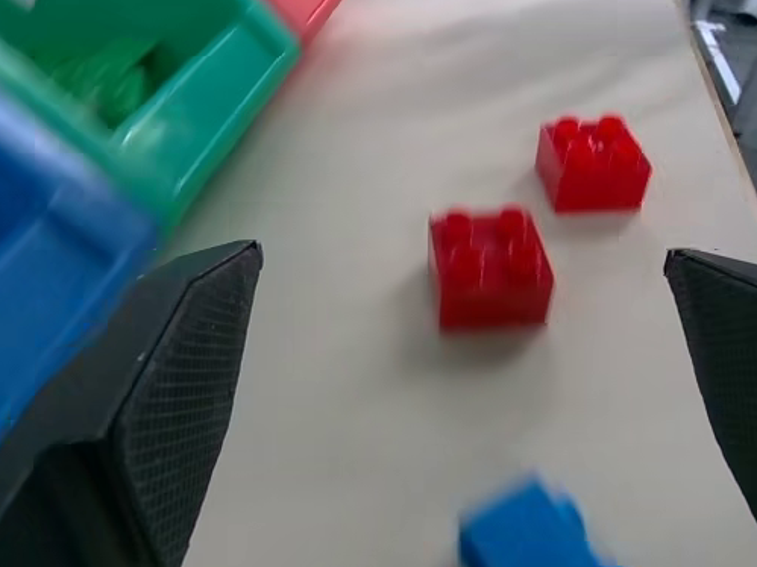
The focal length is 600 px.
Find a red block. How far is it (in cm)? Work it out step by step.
Pixel: (492, 275)
Endpoints: (432, 272), (548, 264)
Size in pixels = √((548 - 432)² + (272 - 264)²) = 116 px
Real size ≈ 3.4 cm
Distance = focal length × real size / size in pixels = 600 × 3.4 / 116 = 17.6 cm
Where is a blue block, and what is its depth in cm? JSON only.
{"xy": [522, 543], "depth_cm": 11.5}
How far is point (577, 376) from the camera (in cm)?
16.3
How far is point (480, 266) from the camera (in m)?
0.170
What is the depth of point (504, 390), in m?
0.160
